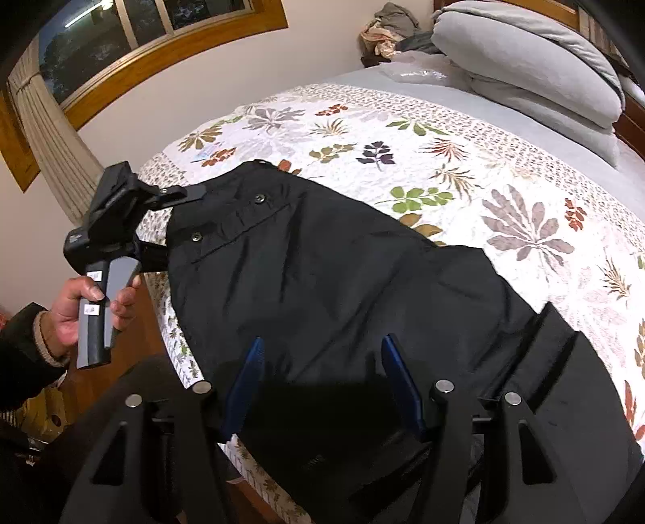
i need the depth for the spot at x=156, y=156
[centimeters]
Approx. 55.1 cm.

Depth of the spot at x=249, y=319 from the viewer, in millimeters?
Approx. 194 mm.

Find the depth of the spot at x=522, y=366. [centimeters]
Approx. 10.9 cm.

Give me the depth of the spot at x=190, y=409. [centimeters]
Approx. 6.2 cm.

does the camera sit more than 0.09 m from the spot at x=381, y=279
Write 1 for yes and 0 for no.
1

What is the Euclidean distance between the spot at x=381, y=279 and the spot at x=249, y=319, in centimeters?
Approx. 10.9 cm.

